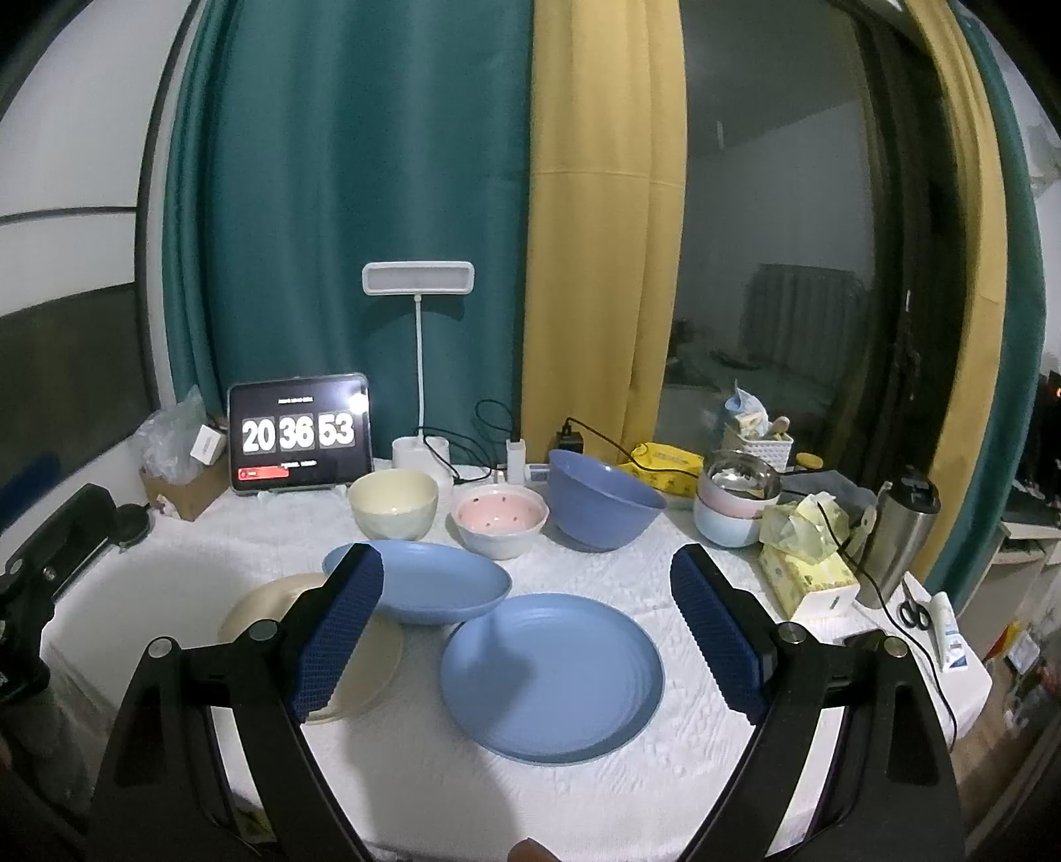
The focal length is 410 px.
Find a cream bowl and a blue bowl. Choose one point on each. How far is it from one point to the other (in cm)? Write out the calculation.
Cream bowl: pixel (373, 498), depth: about 53.1 cm
Blue bowl: pixel (598, 504), depth: about 43.3 cm
Gap across the image: about 28.8 cm
Depth gap = 53.1 - 43.3 = 9.8 cm
Straight-line distance = sqrt(gap across the image^2 + depth gap^2) = sqrt(28.8^2 + 9.8^2) = 30.4 cm
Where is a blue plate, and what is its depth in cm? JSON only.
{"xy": [554, 677], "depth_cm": 31.5}
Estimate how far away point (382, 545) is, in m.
0.456
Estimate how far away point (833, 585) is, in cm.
32.8
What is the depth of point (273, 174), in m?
0.476
